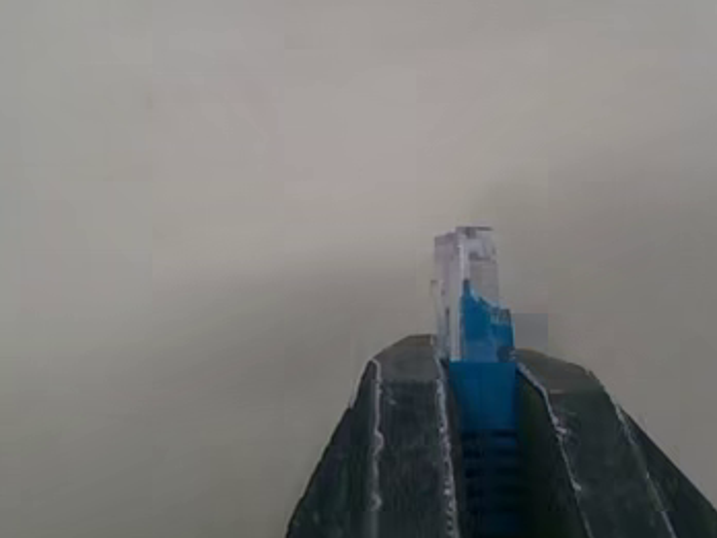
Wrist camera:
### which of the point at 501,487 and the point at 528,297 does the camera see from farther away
That would be the point at 528,297.

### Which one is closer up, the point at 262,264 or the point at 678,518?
The point at 678,518 is closer.

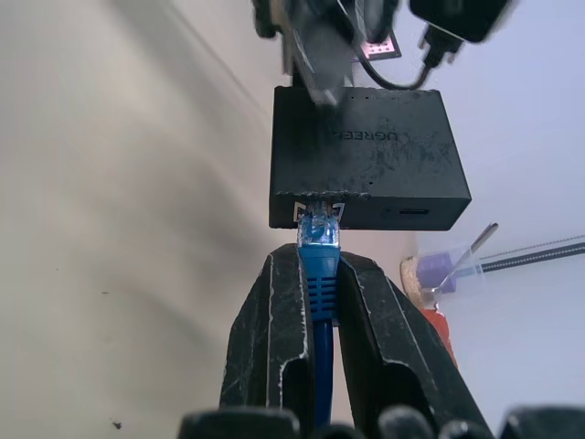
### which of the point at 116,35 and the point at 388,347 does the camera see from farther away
That would be the point at 116,35.

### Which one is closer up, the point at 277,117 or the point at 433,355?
The point at 433,355 is closer.

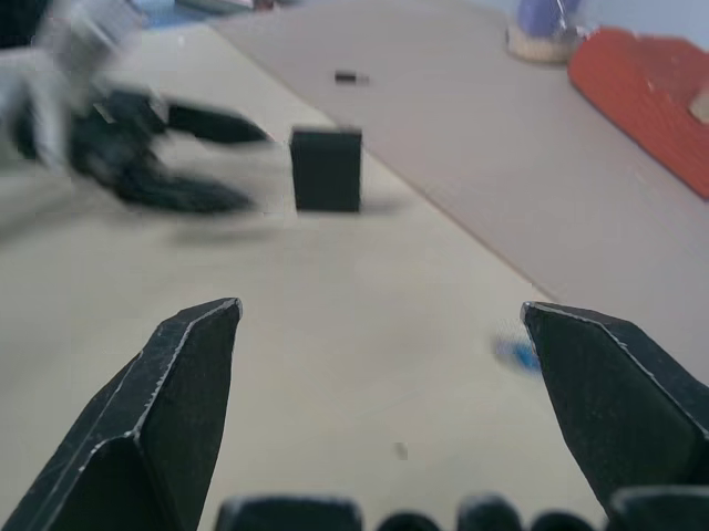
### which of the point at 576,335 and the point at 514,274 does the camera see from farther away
That would be the point at 514,274.

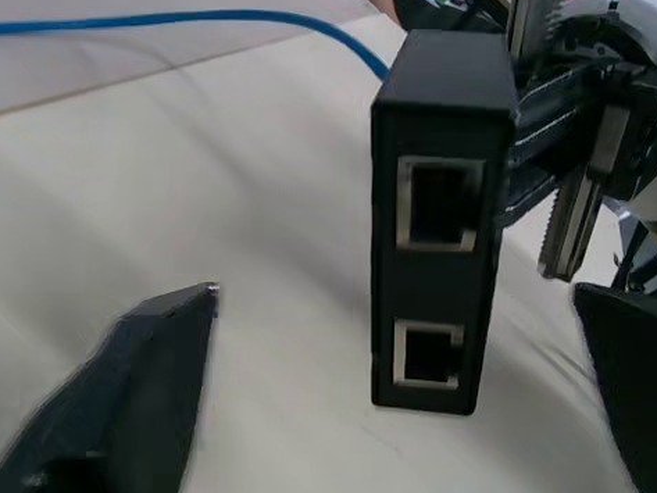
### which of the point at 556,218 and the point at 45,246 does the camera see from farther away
That would be the point at 45,246.

